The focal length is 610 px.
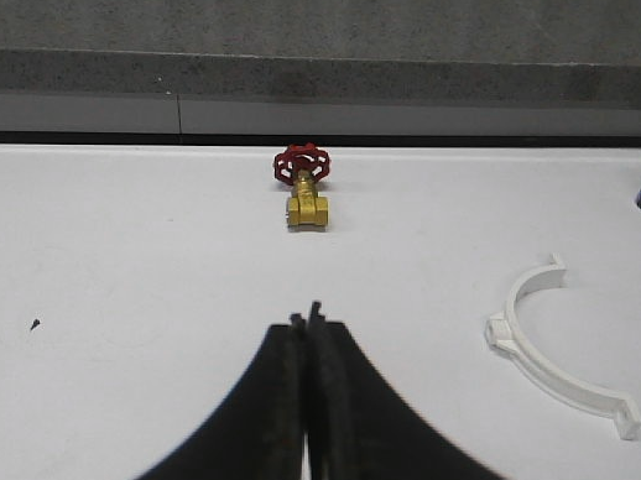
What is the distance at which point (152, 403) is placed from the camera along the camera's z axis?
0.378 metres

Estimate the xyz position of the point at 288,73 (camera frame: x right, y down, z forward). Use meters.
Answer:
(-0.030, -0.156, 0.563)

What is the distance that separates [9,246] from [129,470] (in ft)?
0.740

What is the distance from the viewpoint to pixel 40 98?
56.2 centimetres

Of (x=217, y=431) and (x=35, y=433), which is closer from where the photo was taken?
(x=217, y=431)

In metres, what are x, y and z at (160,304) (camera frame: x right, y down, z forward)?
(-0.117, 0.047, 0.441)

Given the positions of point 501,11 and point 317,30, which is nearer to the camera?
point 317,30

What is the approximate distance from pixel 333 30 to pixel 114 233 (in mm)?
299

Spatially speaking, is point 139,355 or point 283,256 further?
point 283,256

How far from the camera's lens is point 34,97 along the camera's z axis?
22.04 inches

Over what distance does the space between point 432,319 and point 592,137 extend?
34.1cm

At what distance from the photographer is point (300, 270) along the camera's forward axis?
0.482 m

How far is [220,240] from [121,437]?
0.186 meters

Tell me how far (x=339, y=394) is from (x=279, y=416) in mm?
10

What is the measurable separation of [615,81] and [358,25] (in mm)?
260

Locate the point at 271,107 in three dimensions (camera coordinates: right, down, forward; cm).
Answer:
(-4.8, -13.1, 59.4)

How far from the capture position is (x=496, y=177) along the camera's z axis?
60.4cm

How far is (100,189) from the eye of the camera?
0.539 metres

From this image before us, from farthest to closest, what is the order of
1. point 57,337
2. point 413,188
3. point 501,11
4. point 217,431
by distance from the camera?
1. point 501,11
2. point 413,188
3. point 57,337
4. point 217,431

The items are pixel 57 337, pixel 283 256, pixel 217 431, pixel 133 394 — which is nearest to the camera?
pixel 217 431

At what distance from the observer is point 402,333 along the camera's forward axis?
440mm

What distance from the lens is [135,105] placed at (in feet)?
1.896

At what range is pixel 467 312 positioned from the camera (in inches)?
18.16
